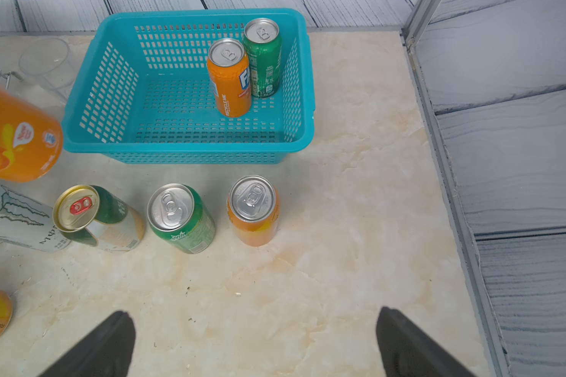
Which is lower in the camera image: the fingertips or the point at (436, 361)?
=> the point at (436, 361)
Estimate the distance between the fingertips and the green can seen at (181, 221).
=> 20.4 centimeters
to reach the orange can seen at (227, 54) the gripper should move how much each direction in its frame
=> 4.5 centimeters left; 6.0 centimeters up; 33.5 centimeters forward
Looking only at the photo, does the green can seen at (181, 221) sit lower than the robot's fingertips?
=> no
